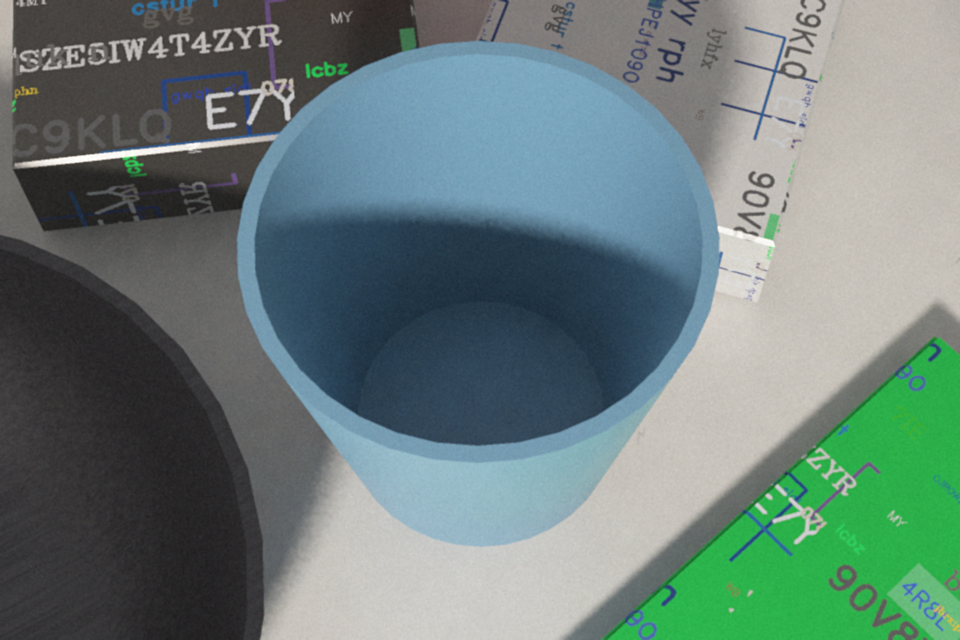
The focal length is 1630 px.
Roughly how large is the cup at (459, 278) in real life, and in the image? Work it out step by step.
Physical size ≈ 8.4 cm
Edge pixels: (339, 451), (603, 72)
Size in pixels = √((603 - 339)² + (451 - 72)²) = 462 px
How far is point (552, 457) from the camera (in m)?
0.27
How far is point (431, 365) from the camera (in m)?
0.36
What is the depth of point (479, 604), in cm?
33.6
